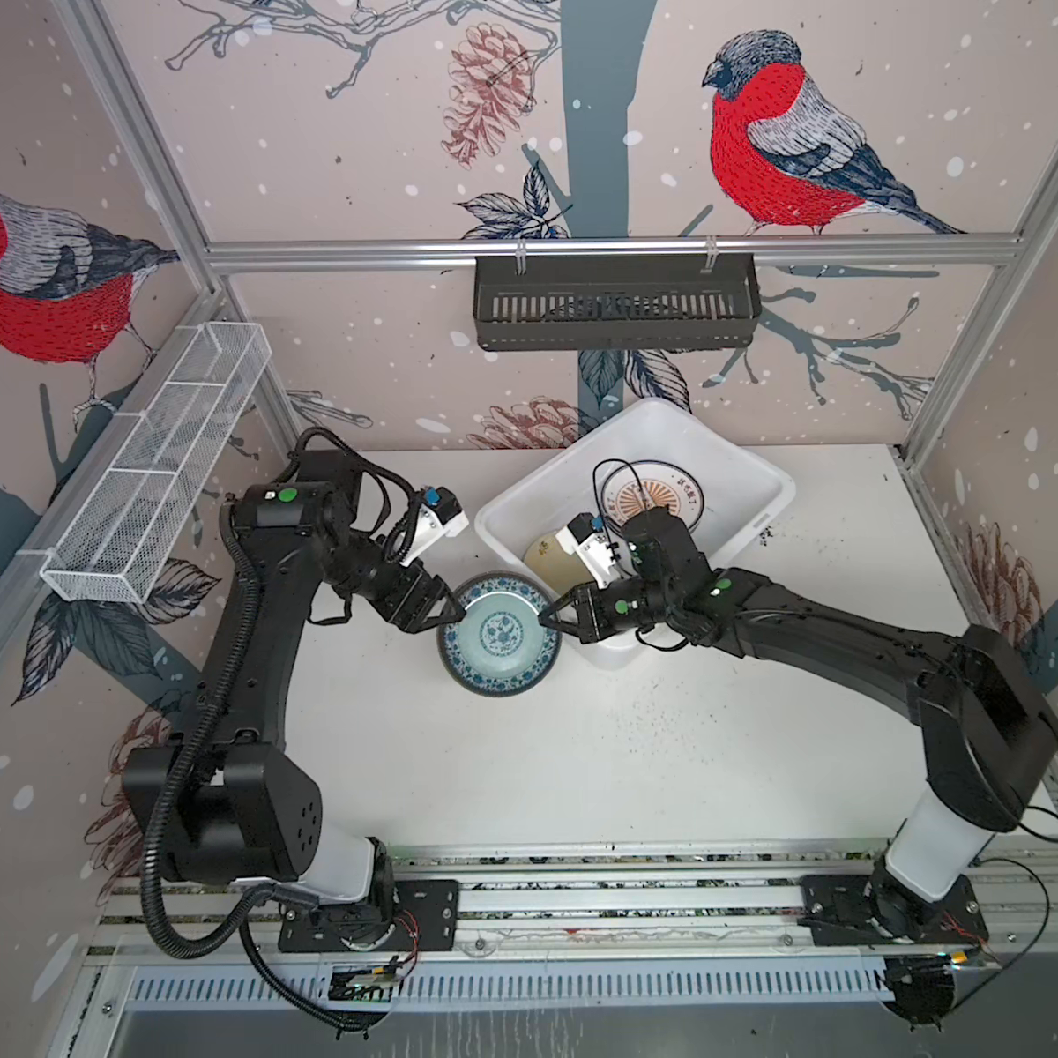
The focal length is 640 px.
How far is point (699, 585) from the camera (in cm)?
67.9
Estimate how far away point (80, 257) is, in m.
0.748
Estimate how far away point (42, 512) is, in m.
0.680
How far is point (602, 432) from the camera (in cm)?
107.2
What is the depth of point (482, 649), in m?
0.790
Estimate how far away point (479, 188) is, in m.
0.903
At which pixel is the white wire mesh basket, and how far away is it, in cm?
(130, 521), 73.9 cm
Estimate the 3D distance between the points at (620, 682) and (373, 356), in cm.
68.3
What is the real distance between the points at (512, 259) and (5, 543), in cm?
68.2
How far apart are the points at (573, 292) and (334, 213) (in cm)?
35.9
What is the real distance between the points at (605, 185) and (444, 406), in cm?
48.9
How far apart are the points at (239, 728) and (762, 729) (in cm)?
68.5
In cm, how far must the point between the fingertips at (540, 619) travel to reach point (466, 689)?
12.2
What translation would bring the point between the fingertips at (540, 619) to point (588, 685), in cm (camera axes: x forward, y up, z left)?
13.6, -12.0, -6.2
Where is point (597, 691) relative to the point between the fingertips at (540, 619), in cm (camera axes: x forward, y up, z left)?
14.7, -13.2, -7.6
